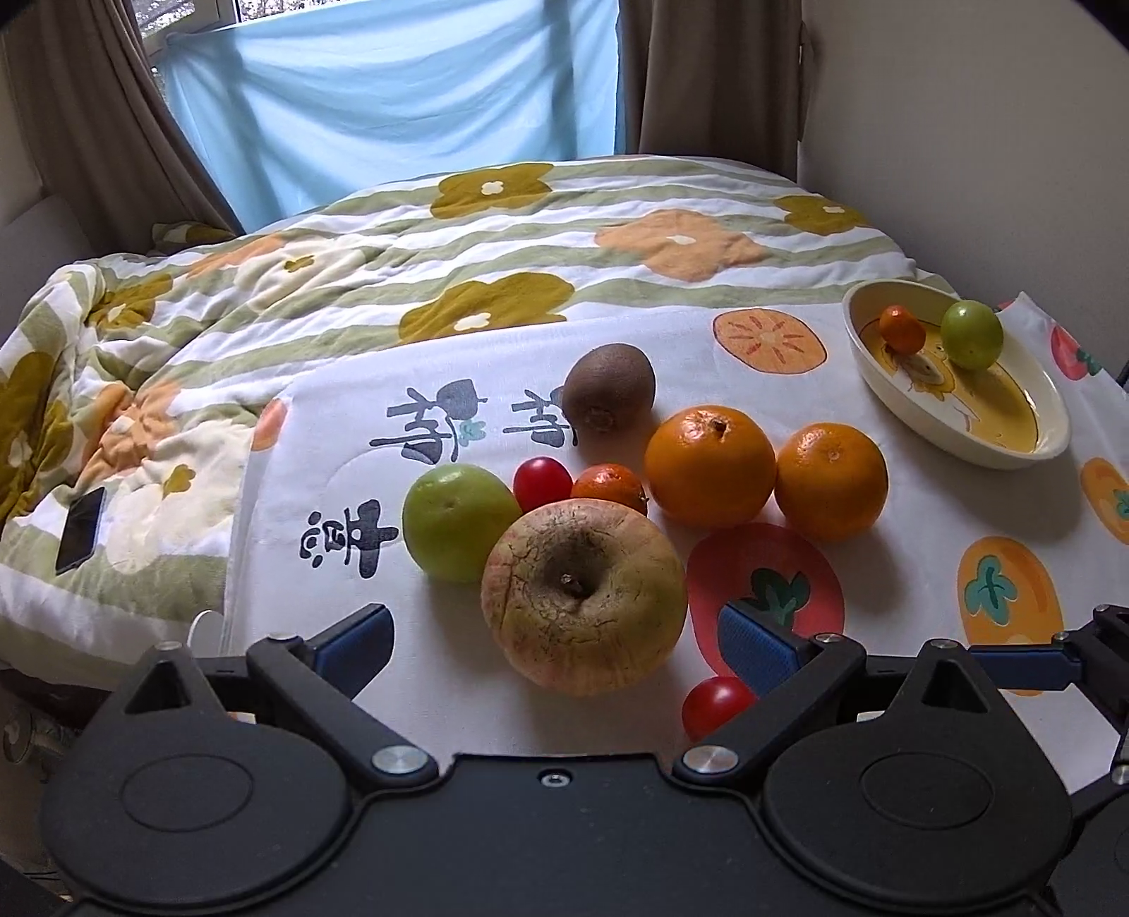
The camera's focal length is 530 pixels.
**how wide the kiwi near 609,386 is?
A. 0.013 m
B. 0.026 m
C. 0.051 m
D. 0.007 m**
C. 0.051 m

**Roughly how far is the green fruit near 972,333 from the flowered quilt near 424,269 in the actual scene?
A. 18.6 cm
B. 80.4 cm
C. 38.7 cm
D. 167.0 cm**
B. 80.4 cm

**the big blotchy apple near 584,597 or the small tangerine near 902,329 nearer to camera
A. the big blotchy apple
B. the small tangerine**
A. the big blotchy apple

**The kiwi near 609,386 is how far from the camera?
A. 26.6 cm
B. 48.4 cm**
A. 26.6 cm

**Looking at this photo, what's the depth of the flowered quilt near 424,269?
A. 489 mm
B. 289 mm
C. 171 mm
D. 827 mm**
D. 827 mm

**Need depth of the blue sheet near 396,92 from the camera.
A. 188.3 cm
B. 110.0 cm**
B. 110.0 cm

